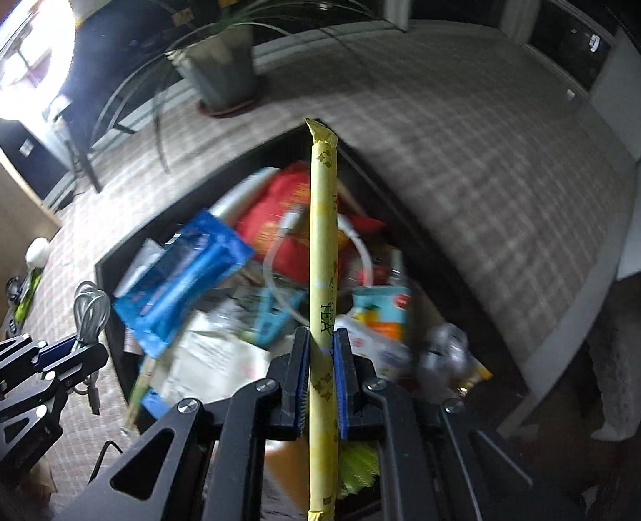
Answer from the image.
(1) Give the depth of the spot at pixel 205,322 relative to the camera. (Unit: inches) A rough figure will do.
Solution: 6 inches
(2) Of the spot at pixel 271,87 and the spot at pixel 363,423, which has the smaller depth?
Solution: the spot at pixel 363,423
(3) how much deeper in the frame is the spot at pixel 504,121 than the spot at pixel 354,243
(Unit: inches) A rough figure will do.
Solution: 4 inches
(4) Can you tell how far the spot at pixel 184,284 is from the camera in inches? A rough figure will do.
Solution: 7 inches
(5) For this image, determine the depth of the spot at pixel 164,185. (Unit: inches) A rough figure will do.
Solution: 12 inches
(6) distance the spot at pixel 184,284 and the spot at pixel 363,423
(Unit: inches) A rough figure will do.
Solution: 7 inches
